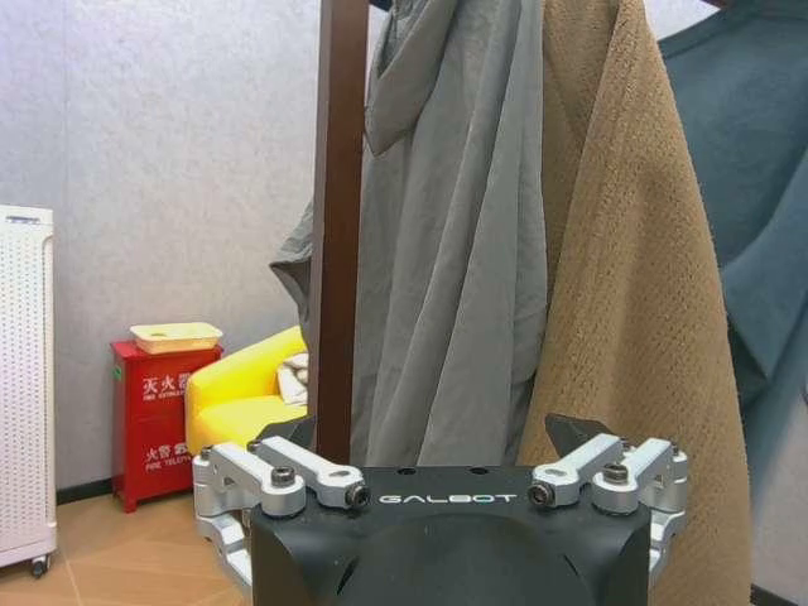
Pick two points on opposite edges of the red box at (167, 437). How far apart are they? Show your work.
True span ≈ 48.7 cm
Opposite edges: (167, 354), (167, 493)
Span in pixels = 493 - 354 = 139 px
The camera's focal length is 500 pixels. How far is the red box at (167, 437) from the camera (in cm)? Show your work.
Distance = focal length × true span / span in pixels = 500 × 48.7 / 139 = 175.2 cm
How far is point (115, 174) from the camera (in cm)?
180.8
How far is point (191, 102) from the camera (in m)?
1.95
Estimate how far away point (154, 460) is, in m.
1.67
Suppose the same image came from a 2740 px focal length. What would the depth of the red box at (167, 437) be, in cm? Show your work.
Distance = focal length × true span / span in pixels = 2740 × 48.7 / 139 = 960.0 cm
